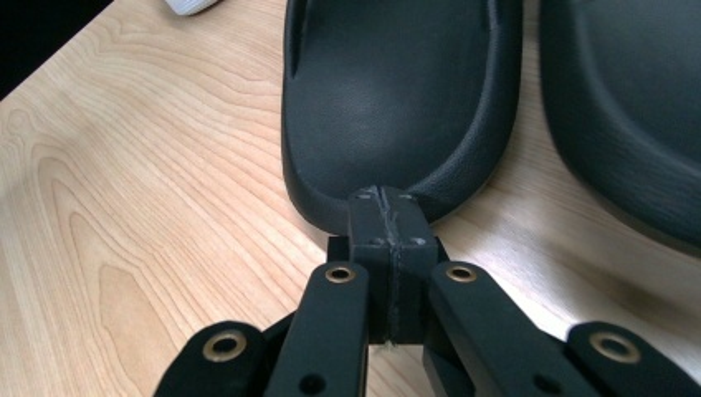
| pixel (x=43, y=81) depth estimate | 13.6 in |
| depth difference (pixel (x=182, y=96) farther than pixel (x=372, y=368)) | 5.3 in |
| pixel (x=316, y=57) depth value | 6.8 in |
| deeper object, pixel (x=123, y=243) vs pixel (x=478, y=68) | pixel (x=123, y=243) |
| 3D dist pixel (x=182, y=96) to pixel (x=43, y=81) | 8.7 in |
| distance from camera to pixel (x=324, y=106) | 6.2 in |
